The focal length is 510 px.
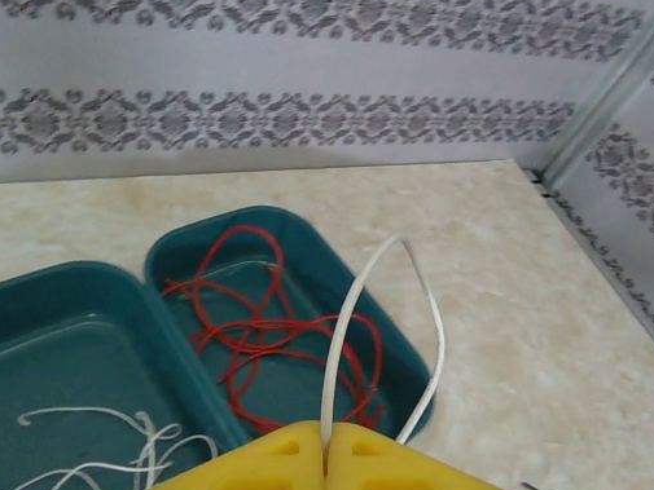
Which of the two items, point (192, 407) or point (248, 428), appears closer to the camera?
point (192, 407)

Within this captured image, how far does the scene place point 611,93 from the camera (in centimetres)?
70.3

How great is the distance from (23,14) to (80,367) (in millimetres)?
276

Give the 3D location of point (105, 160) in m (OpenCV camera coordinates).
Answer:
(-0.225, -0.085, 0.518)

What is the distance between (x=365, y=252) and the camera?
22.31 inches

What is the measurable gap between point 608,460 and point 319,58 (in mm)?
484

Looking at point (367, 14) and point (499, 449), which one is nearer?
point (499, 449)

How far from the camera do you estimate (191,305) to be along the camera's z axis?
45.3cm

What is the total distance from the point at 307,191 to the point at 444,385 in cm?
26.8

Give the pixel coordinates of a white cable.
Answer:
(339,338)

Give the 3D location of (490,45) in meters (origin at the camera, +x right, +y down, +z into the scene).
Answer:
(0.186, -0.226, 0.586)

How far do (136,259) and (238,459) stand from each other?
0.44 metres

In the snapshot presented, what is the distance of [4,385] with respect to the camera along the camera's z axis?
1.215 feet

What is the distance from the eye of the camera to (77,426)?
1.202ft

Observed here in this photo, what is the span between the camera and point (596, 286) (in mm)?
642

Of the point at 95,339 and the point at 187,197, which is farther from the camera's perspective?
the point at 187,197

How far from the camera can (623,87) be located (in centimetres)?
69.3

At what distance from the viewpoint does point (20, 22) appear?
0.39 m
